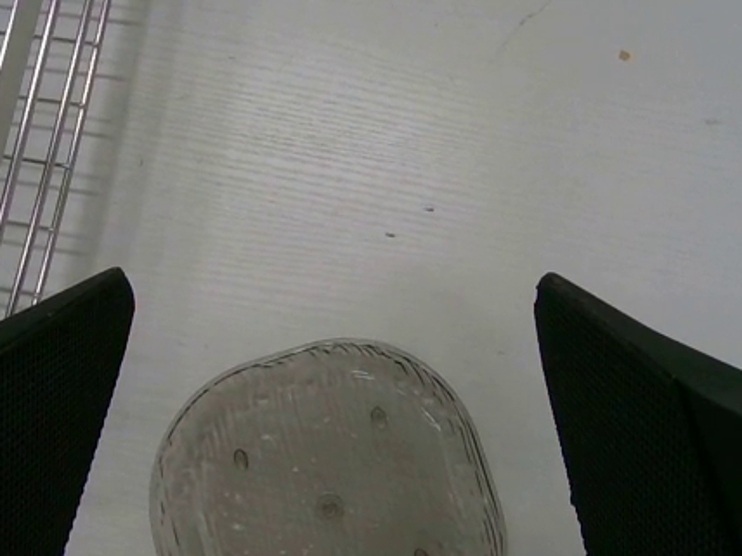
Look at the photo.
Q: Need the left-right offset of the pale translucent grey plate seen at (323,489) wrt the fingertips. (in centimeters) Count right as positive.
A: -1.1
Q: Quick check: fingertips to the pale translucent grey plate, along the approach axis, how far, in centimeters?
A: 1.4
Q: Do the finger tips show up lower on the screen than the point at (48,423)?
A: no
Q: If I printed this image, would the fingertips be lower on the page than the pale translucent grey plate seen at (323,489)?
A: no
